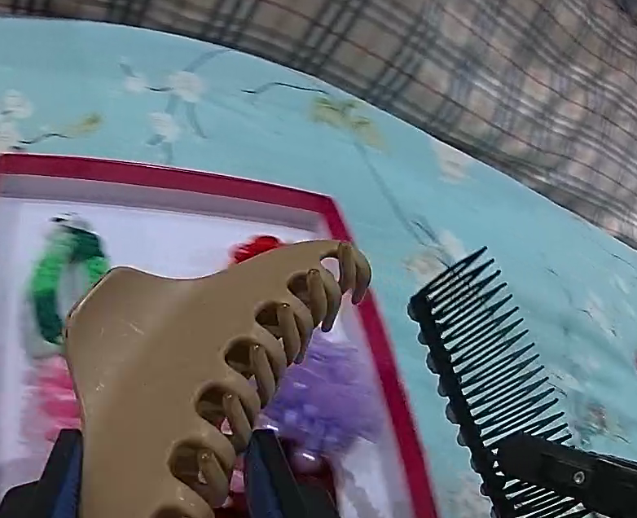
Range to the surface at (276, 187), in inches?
Looks like 12.3 inches.
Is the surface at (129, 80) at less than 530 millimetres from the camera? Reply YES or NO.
YES.
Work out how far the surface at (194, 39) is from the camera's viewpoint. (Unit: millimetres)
The surface at (194, 39) sits about 358 millimetres away.
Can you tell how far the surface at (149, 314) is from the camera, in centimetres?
11.4 centimetres from the camera.
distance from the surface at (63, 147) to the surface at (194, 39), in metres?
That's roughly 0.154 metres.
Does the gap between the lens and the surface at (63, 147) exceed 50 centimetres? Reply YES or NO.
NO.
